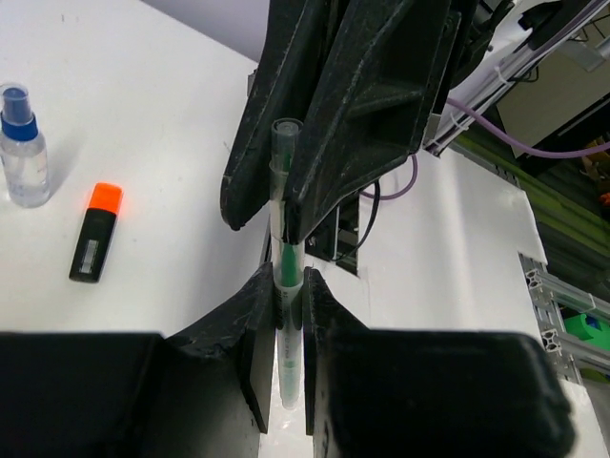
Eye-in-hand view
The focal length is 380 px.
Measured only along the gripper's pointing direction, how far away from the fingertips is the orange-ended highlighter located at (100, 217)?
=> Approx. 15.8 centimetres.
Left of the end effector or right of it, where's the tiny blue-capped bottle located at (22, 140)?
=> Looks like left.
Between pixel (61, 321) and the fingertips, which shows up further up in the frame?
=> In the frame, the fingertips appear further up.
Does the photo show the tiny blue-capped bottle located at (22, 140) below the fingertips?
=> No.
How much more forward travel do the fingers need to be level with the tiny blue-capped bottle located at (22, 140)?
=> Estimated 15.3 centimetres.
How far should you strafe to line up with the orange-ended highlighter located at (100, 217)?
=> Approximately 19.5 centimetres left.
